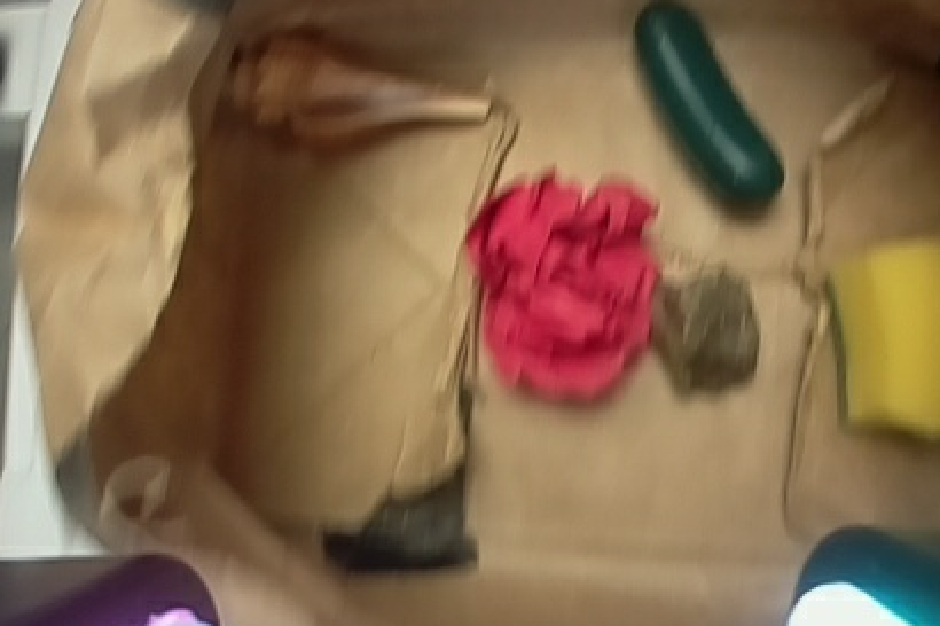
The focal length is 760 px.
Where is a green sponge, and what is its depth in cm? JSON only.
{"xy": [913, 340], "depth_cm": 20.7}
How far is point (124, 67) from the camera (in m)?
0.15
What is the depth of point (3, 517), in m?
0.27
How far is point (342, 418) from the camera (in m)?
0.25
